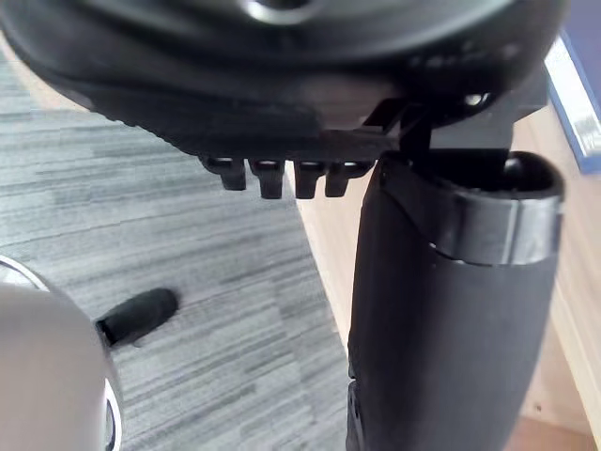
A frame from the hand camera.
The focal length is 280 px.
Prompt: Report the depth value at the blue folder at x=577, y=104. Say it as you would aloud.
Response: two hundred ninety-eight millimetres

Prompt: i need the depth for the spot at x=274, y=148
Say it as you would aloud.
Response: eighty-two millimetres

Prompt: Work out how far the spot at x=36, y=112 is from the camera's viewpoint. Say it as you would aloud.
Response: five hundred nine millimetres

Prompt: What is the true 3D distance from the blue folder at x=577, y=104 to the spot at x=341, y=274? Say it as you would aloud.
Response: four hundred fifty-seven millimetres

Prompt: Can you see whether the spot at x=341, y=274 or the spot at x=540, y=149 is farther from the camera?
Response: the spot at x=341, y=274

